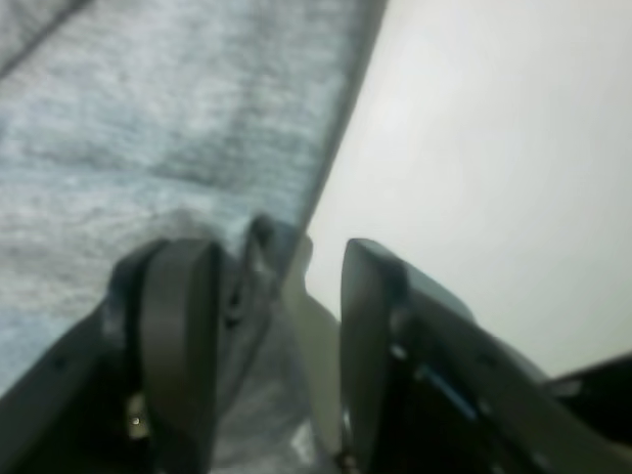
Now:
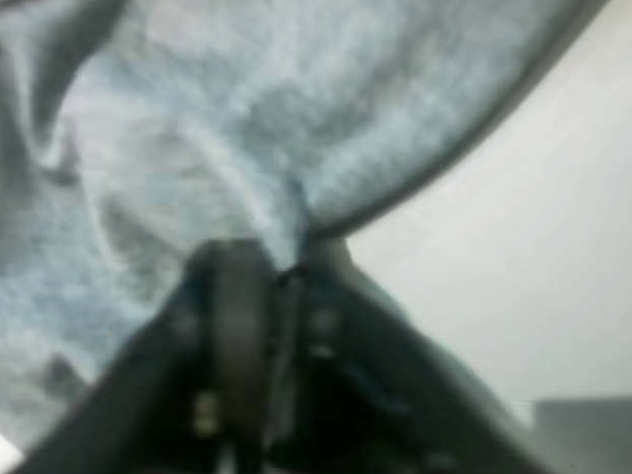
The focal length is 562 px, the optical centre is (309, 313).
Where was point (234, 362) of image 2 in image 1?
moved
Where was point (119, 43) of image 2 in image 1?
[2, 143]
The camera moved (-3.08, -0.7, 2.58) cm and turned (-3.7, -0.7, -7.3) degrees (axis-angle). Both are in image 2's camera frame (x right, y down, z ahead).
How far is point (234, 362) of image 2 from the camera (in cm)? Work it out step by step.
Match in image 1: it moved, so can't triangulate
Depth: about 9.2 cm
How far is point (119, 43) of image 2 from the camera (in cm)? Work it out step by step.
Match in image 1: (2, 143)
Lens distortion: small
With the camera's turn undone = (2, 143) rotated by (3.7, 0.7, 7.3) degrees = (30, 66)
Shift in x = 30 - 119 = -89 px
Pixels from centre = 30 - 309 = -279 px
Depth = (focal length * move right - pixels from centre * move ahead) / shift = (562 * (-3.08) - (-279) * 2.58) / (-89) = (-1730.96 - (-719.82)) / (-89) = -1011.14 / (-89) = 11.4 cm
